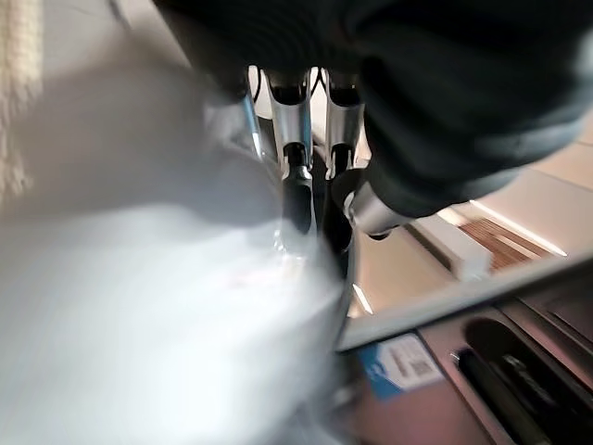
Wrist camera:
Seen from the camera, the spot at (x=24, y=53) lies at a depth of nineteen centimetres.
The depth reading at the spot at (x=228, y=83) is thirteen centimetres.
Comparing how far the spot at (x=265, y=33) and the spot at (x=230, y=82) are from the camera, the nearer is the spot at (x=265, y=33).
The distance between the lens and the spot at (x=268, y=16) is seven centimetres.
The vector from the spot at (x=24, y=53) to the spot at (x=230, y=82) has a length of seventeen centimetres.
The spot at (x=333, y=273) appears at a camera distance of eighteen centimetres.
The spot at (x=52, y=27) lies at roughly nineteen centimetres from the camera.
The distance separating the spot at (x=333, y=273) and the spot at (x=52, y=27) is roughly twenty-five centimetres.
